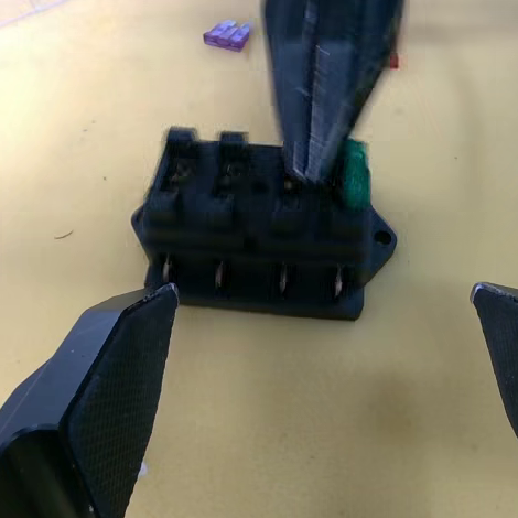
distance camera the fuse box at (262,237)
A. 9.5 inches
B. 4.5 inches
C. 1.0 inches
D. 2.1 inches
B
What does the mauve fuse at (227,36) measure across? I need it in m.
0.019 metres.
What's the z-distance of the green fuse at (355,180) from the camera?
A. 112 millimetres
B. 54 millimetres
A
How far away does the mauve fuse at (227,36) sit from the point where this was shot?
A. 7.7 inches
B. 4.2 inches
A
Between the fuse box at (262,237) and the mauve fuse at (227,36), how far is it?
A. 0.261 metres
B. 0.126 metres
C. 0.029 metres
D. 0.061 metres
B
